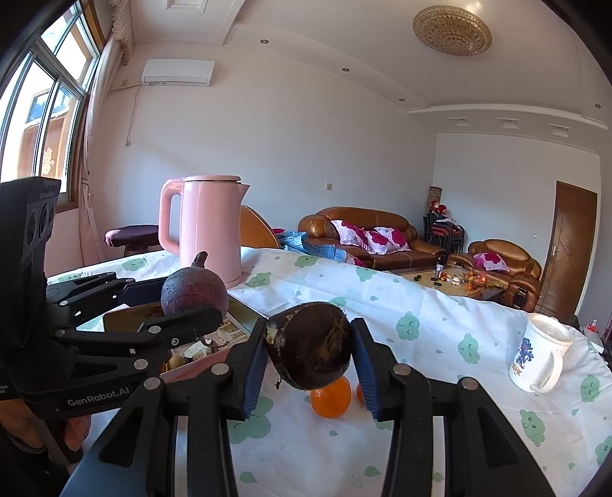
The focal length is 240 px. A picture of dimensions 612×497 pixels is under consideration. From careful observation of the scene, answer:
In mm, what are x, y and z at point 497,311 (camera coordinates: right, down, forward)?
(352, 90, 328)

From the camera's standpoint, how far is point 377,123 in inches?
121.16

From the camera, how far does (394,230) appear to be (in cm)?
306.9

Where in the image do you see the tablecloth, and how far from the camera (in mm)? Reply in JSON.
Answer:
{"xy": [421, 329], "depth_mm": 365}

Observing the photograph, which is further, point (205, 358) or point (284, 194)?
point (284, 194)

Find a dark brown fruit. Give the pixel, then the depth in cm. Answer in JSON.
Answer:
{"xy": [309, 354], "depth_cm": 9.4}

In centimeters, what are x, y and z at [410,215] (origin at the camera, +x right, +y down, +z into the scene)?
(185.4, -86.7, 394.1)

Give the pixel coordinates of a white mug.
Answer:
(541, 352)

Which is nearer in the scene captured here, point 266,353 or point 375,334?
point 266,353

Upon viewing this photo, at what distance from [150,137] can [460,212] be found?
15.889ft

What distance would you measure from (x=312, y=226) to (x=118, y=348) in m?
2.614

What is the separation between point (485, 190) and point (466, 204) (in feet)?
1.658

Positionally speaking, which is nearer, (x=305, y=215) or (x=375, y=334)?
(x=375, y=334)

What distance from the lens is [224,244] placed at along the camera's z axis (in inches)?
17.31

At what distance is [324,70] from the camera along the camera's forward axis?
241.2 centimetres

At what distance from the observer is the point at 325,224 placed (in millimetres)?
2654

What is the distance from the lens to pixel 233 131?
218.2cm

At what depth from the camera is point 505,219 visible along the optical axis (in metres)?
2.873

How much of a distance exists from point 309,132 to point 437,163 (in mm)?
2947

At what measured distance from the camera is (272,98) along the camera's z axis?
7.413 ft
